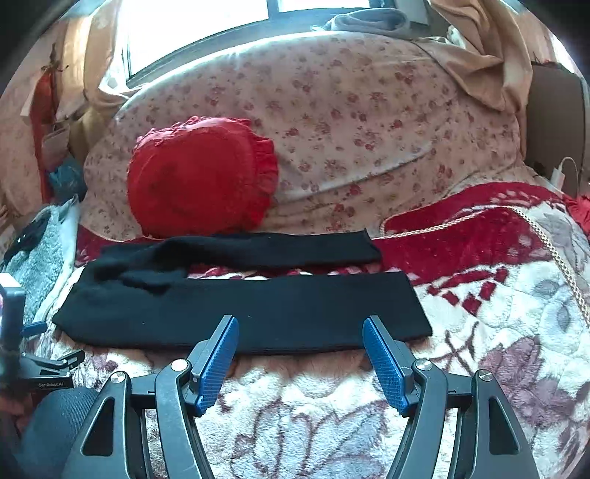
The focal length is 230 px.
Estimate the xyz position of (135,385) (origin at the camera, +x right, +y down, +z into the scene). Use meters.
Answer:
(-0.061, 0.047, 0.060)

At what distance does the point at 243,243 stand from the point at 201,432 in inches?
10.60

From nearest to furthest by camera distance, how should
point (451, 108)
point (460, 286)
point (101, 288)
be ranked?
point (460, 286)
point (101, 288)
point (451, 108)

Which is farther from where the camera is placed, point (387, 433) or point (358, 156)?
point (358, 156)

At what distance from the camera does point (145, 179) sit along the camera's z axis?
43.4 cm

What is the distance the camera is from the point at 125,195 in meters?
0.594

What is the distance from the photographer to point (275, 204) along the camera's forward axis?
1.639 ft

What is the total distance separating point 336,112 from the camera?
46.7 centimetres

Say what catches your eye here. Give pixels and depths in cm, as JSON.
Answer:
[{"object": "flowered pillow", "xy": [332, 122], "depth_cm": 47.8}, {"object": "red frilled cushion", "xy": [199, 177], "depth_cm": 42.0}, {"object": "pants", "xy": [258, 306], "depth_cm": 24.9}]

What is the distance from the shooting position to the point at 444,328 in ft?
0.659

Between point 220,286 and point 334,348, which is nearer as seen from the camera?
point 334,348

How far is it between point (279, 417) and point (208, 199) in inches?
16.42

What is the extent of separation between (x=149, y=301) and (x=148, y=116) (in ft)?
2.213

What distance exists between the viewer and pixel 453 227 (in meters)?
0.298

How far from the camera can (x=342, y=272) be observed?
0.981 ft

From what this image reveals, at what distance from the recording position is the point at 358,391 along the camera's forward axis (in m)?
0.174

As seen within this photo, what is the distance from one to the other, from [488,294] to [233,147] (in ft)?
1.611

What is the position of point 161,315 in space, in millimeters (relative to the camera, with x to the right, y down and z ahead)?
(-170, 68, 244)
